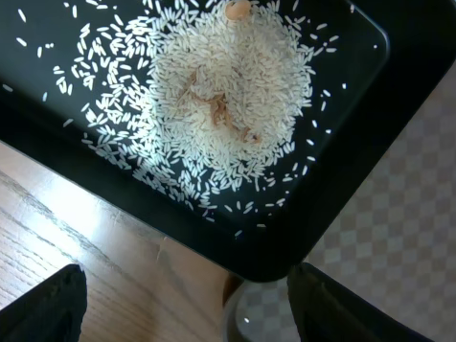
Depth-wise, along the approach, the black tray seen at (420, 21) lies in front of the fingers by 13cm.
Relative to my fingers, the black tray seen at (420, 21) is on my right.
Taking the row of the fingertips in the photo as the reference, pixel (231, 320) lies below it.
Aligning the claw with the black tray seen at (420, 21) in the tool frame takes 13cm to the right and 7cm up.
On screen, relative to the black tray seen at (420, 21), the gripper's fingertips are lower.
